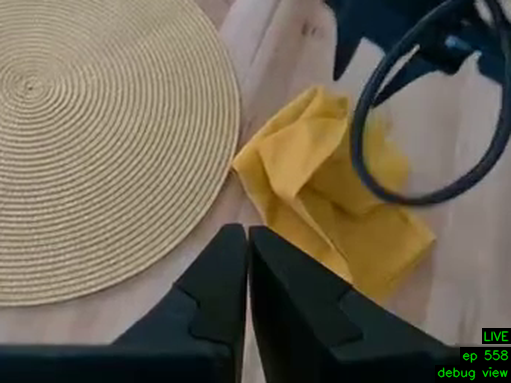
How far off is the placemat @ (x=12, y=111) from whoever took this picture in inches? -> 14.9 inches
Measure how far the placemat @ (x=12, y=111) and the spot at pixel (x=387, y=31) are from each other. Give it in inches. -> 11.8 inches
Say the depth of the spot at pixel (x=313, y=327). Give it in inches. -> 2.6 inches
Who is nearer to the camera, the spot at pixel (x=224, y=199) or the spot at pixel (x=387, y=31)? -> the spot at pixel (x=387, y=31)
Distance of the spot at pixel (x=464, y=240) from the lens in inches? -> 18.1 inches
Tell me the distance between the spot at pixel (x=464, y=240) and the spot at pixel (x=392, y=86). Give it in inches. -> 7.0 inches
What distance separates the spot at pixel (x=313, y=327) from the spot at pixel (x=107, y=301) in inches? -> 12.4 inches
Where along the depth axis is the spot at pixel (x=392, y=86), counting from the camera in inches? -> 14.4 inches
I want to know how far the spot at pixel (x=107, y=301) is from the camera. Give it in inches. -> 13.7 inches
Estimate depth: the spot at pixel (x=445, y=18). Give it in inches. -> 10.5 inches
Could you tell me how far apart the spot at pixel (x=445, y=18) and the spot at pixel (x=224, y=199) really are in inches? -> 8.5 inches
